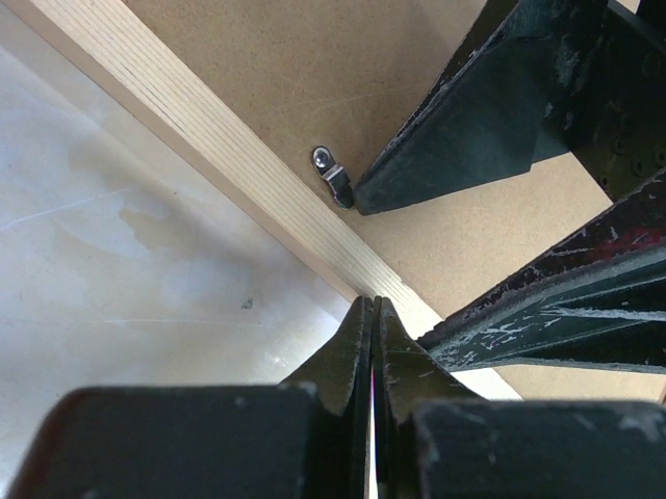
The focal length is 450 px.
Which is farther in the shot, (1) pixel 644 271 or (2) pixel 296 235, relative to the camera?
(2) pixel 296 235

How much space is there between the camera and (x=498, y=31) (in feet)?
0.366

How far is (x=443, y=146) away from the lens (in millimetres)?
135

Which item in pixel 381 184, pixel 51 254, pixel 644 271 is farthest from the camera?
pixel 381 184

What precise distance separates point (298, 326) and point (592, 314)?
0.313 ft

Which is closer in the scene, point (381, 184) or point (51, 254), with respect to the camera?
point (51, 254)

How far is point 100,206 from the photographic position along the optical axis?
0.125m

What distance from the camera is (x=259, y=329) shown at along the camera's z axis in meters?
0.152

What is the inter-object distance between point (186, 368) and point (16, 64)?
0.091 meters

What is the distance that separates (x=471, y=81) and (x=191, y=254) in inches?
3.73

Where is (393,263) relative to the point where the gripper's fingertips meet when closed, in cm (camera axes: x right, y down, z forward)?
(0.9, -1.4, 1.6)

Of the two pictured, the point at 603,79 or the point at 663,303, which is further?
the point at 603,79

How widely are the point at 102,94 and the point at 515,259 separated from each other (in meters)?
0.168

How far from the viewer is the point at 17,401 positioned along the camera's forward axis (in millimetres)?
121

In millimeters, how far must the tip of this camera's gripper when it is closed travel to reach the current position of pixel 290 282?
29

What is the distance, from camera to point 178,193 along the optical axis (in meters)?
0.134

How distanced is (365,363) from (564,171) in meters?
0.169

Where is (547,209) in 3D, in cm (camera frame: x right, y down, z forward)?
(10.2, -1.9, 20.6)

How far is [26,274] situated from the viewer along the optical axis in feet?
0.390

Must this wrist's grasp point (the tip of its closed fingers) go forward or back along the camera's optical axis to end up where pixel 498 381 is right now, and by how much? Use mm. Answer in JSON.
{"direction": "forward", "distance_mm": 39}

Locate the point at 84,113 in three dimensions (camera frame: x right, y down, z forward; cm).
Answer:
(-6.4, -3.5, 12.1)

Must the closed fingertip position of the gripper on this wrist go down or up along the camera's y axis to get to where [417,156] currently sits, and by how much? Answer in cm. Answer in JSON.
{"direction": "up", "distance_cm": 4.8}

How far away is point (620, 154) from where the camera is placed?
0.406ft

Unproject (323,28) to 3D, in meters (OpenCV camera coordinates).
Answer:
(-0.003, -0.068, 0.139)

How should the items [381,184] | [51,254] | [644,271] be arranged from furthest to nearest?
[381,184]
[51,254]
[644,271]

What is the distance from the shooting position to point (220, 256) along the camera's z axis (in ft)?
0.467

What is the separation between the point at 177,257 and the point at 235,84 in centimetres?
5.2
